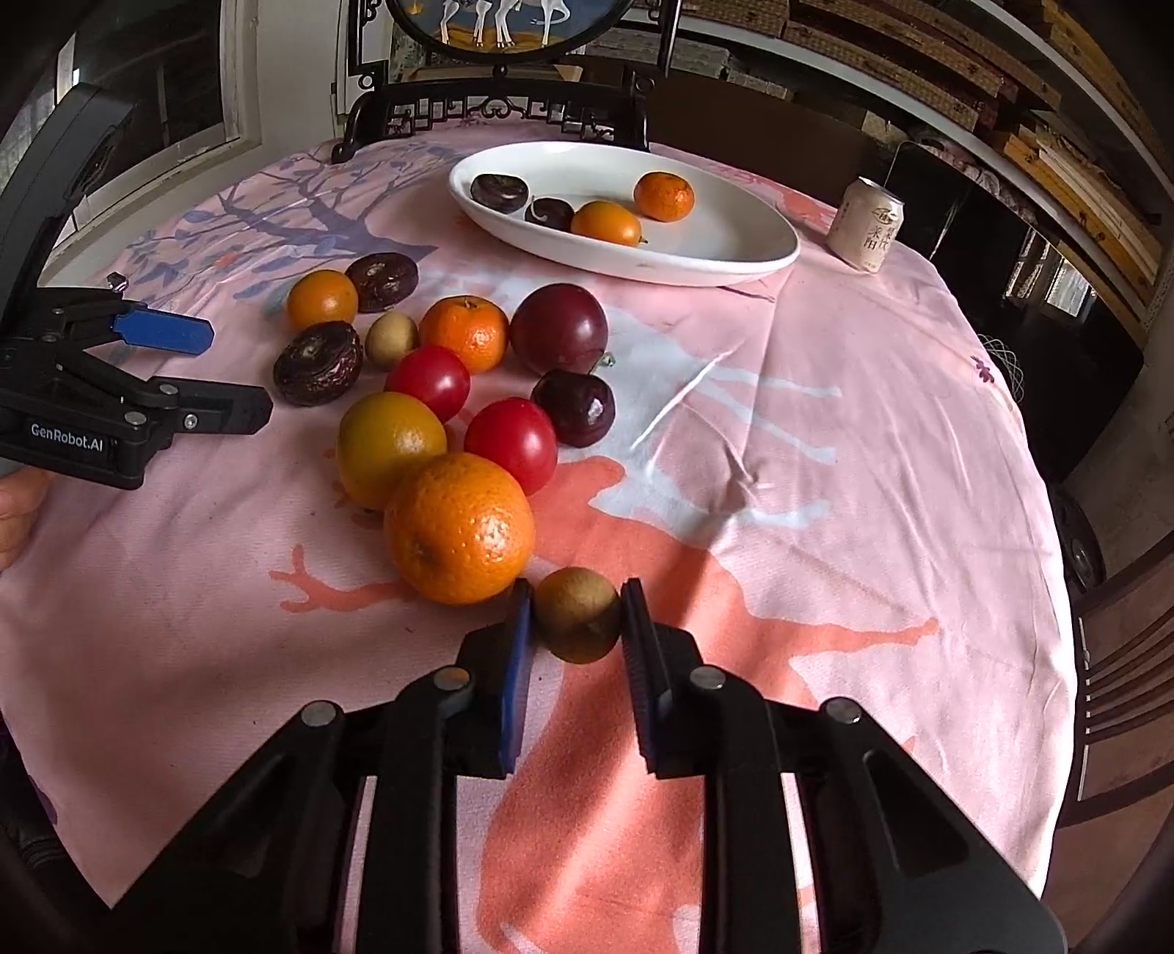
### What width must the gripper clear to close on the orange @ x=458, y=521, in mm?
about 38 millimeters

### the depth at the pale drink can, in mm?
about 306 millimeters

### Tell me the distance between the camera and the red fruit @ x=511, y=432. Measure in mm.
about 132 millimeters

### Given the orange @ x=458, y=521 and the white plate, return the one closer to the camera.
the orange

